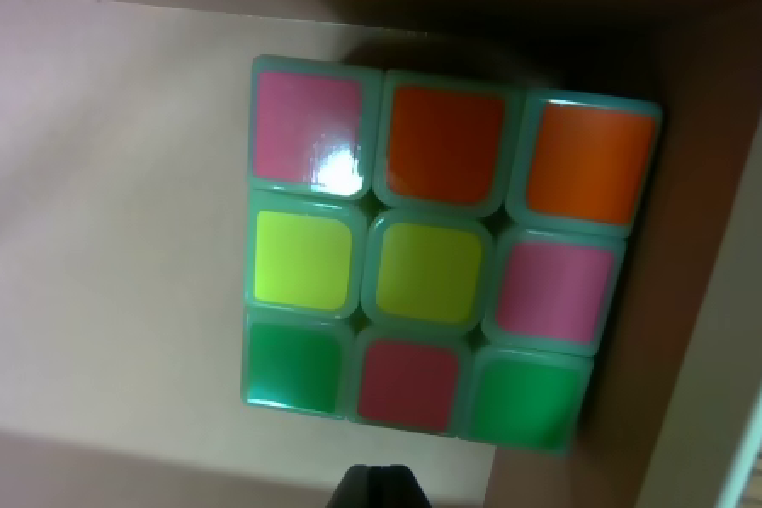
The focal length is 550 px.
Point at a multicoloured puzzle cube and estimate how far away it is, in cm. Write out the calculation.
Location: (443, 247)
Edges: (248, 234), (616, 278)
Size in pixels = √((616 − 248)² + (278 − 234)²) = 371 px
Real size ≈ 5.4 cm
Depth = focal length × real size / size in pixels = 550 × 5.4 / 371 = 8.0 cm
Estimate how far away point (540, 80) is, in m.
0.12
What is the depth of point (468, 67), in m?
0.12
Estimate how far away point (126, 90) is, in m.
0.14
